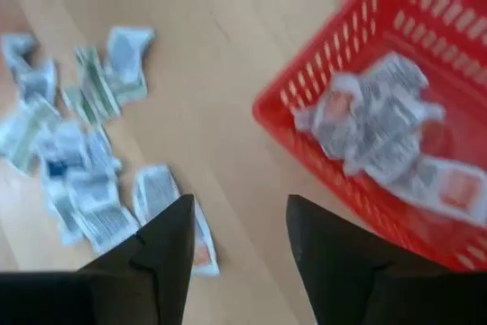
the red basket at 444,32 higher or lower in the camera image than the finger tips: higher
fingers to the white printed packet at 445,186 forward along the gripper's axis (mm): 67
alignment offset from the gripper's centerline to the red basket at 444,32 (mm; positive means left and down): (-134, -69)
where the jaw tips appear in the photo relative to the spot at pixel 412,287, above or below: above
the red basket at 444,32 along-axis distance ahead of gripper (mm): 104
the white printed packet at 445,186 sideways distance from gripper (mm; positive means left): -133
